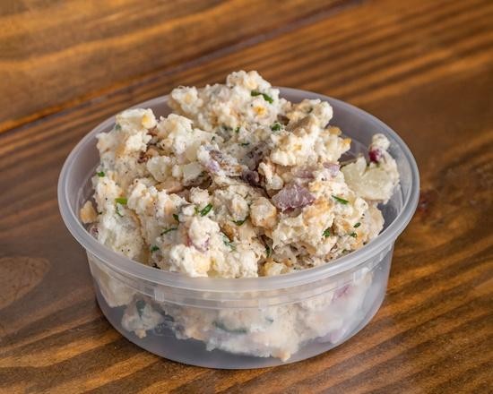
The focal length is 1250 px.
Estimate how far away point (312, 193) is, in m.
0.40
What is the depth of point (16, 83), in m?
0.54
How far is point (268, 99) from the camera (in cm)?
45.0
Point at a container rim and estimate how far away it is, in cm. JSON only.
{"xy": [237, 283], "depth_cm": 39.3}
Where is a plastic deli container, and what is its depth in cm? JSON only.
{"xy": [246, 300], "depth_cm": 39.9}
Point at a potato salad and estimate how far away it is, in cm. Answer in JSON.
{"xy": [236, 205], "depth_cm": 40.6}
